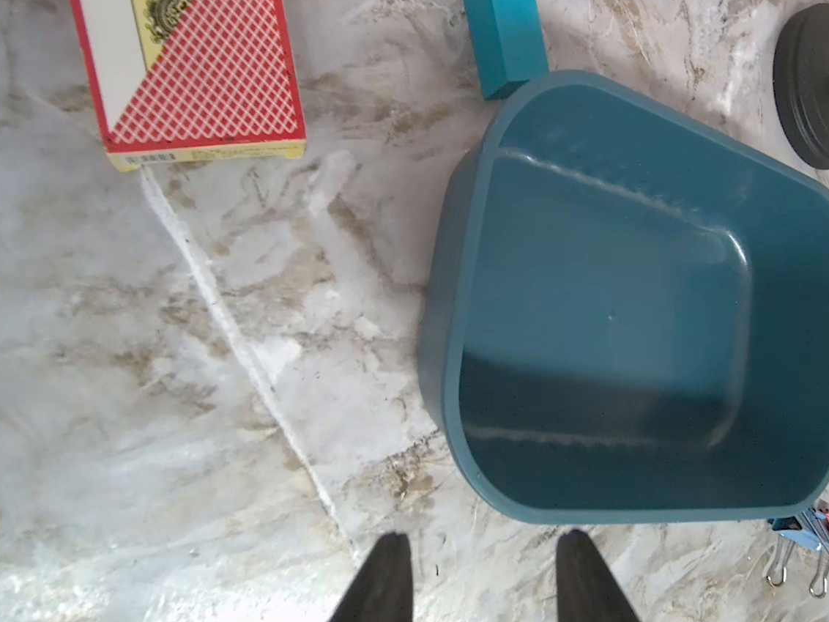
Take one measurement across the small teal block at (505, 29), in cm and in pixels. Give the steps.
True span ≈ 3.3 cm
Edge pixels: (471, 36), (540, 22)
Apparent span = √((540 − 471)² + (36 − 22)²) = 70 px
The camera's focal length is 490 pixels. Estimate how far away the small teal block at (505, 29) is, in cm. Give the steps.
Depth = focal length × true span ÷ apparent span = 490 × 3.3 ÷ 70 = 23.1 cm
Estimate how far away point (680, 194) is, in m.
0.283
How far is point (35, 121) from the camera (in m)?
0.169
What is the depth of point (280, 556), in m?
0.203
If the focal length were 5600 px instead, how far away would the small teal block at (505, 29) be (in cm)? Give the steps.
Depth = focal length × true span ÷ apparent span = 5600 × 3.3 ÷ 70 = 264.0 cm
